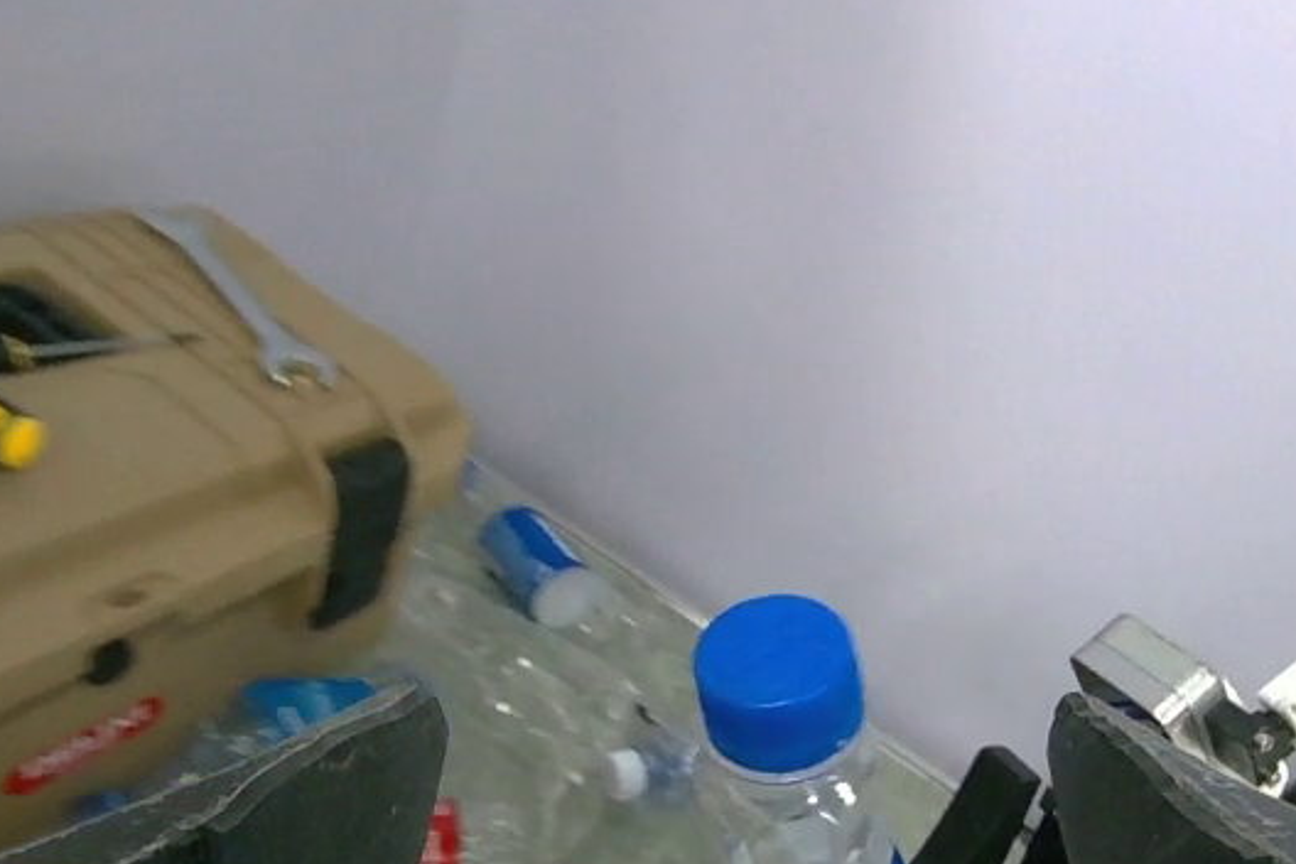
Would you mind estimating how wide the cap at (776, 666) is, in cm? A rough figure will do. I'd estimate 3 cm.
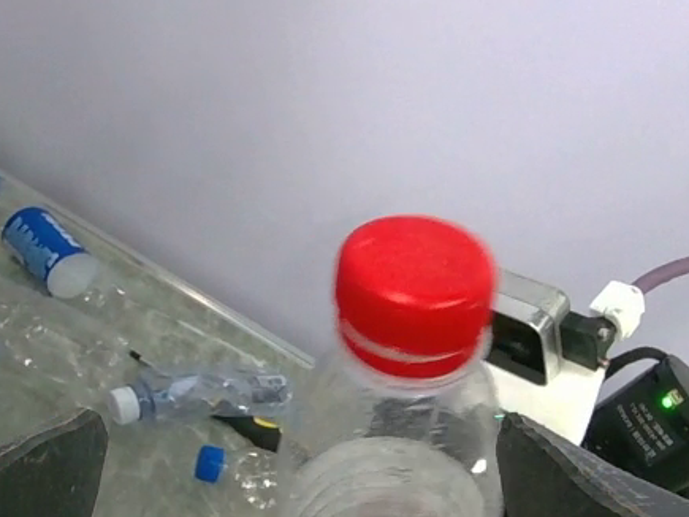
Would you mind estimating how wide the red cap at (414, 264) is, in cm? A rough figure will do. I'd estimate 3 cm.
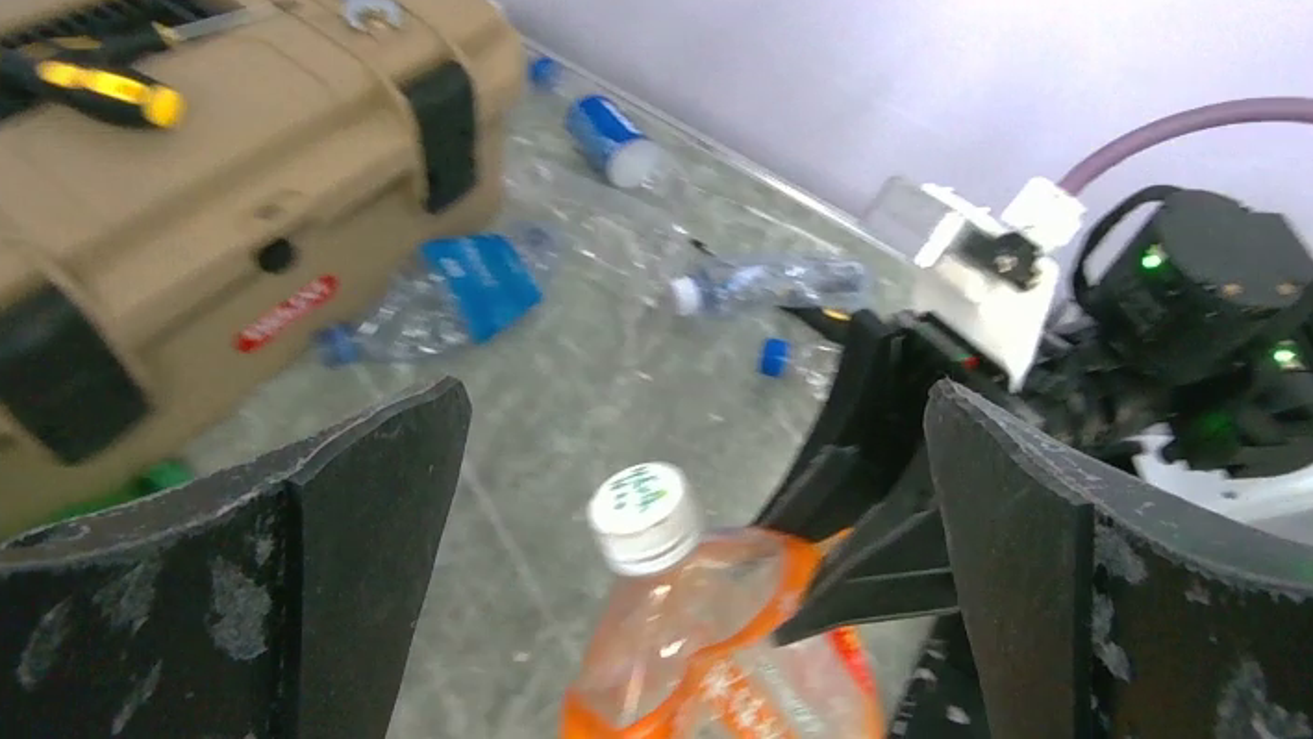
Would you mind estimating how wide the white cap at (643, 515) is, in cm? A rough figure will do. I'd estimate 3 cm.
